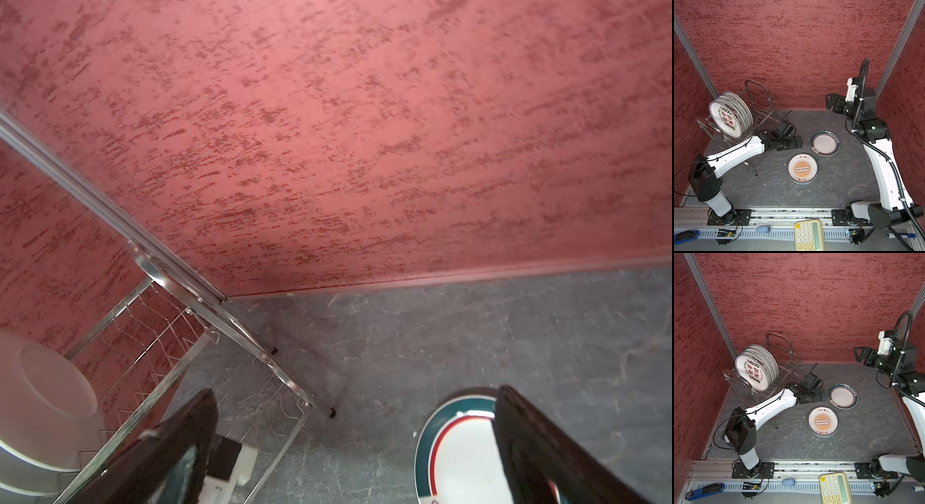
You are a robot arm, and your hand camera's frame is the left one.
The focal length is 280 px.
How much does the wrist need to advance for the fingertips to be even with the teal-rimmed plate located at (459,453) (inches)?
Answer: About 7.3 inches
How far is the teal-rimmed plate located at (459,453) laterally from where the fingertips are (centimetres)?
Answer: Right 16.5 centimetres
